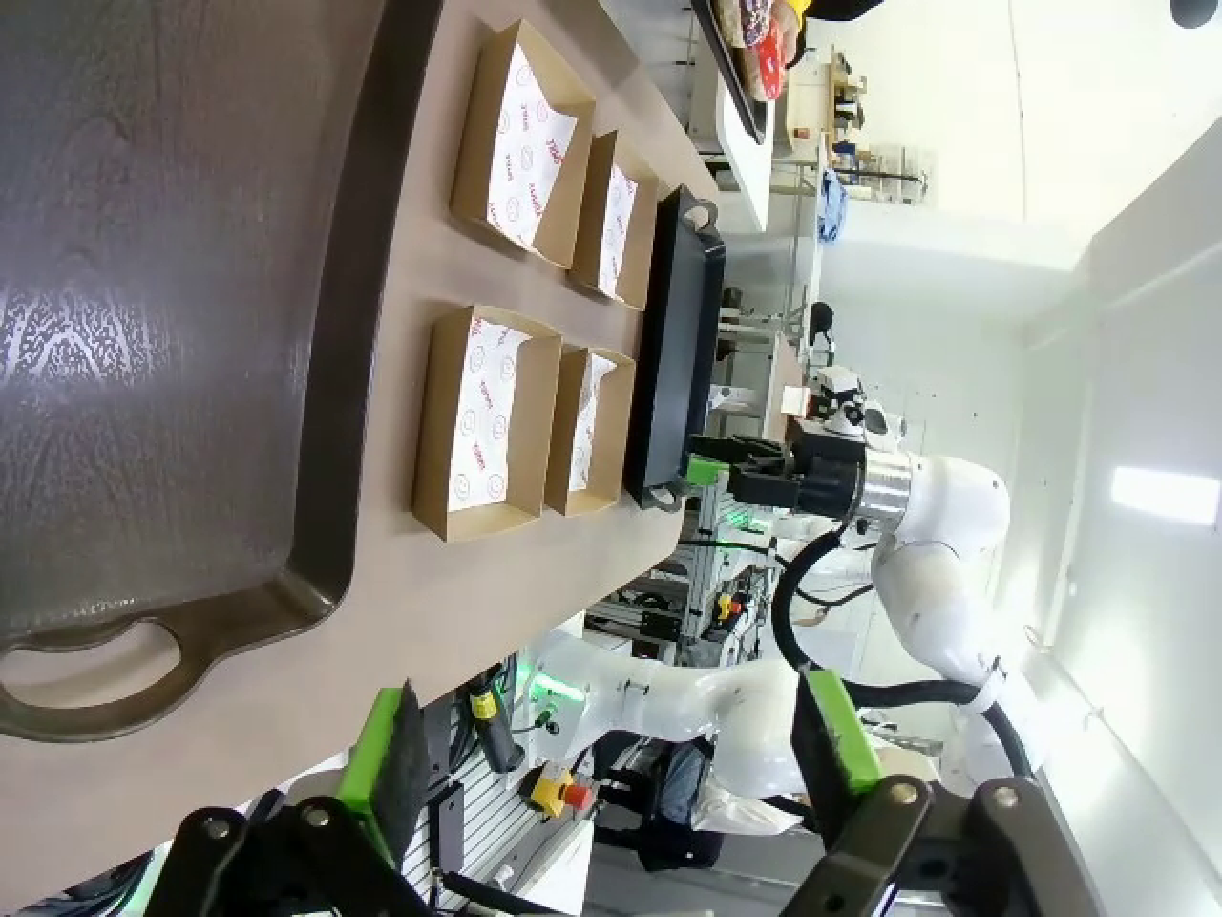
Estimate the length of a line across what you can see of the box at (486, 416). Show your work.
True size ≈ 15.6 cm
Edges: (472, 537), (500, 309)
Size in the image = √((500 − 472)² + (537 − 309)²) = 230 px
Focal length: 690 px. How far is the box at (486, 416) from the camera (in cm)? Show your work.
Depth = focal length × true size / size in the image = 690 × 15.6 / 230 = 46.8 cm
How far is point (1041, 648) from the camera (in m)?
3.569
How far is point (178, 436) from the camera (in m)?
0.241
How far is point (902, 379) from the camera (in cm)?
470.1
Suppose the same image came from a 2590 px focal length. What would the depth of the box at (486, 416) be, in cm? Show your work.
Depth = focal length × true size / size in the image = 2590 × 15.6 / 230 = 175.7 cm
